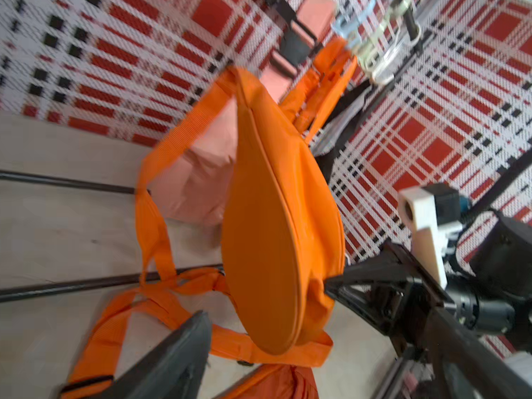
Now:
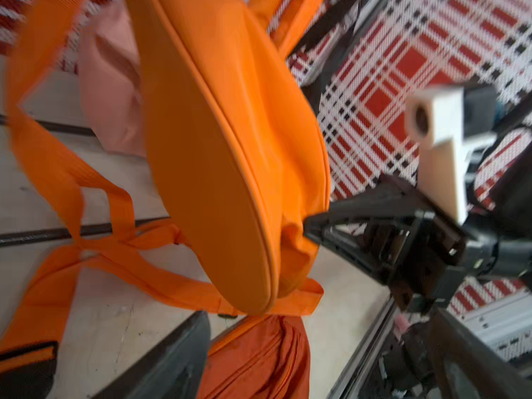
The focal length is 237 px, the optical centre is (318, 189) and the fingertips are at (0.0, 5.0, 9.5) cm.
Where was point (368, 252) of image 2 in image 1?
[373, 308]
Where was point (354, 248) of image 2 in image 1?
[362, 303]
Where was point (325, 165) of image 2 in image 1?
[341, 240]
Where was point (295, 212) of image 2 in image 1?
[319, 272]
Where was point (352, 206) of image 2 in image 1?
[360, 271]
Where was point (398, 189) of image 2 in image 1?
[395, 257]
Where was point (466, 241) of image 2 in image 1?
[445, 303]
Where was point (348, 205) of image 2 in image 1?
[357, 270]
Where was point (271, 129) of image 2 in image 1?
[308, 215]
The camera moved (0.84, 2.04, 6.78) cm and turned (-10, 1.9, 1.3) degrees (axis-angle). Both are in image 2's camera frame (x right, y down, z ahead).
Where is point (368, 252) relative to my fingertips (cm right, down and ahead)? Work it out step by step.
Match in image 1: (373, 308)
Lens distortion: small
With the camera's turn undone = (373, 308) rotated by (10, -1.9, -1.3) degrees = (363, 258)
Disparity in y = 258 - 252 = 6 px, too small to triangulate
Estimated depth ≈ 18.6 cm
Right of the camera ≈ 4.0 cm
Down from the camera ≈ 4.7 cm
From the fingertips = (right, down, depth) - fingertips = (4.0, 4.7, 18.6) - (0.0, 5.0, 9.5) = (4.0, -0.3, 9.1) cm
Would closing now pinch that exact spot? no
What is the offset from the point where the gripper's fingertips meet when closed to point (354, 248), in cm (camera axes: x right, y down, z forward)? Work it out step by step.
Match in image 1: (362, 303)
Lens distortion: small
With the camera's turn undone = (362, 303) rotated by (10, -1.9, -1.3) degrees = (353, 254)
Disparity in y = 254 - 248 = 6 px, too small to triangulate
Estimated depth ≈ 18.1 cm
Right of the camera ≈ 2.8 cm
Down from the camera ≈ 4.2 cm
From the fingertips = (right, down, depth) - fingertips = (2.8, 4.2, 18.1) - (0.0, 5.0, 9.5) = (2.8, -0.8, 8.6) cm
Would closing now pinch that exact spot? no
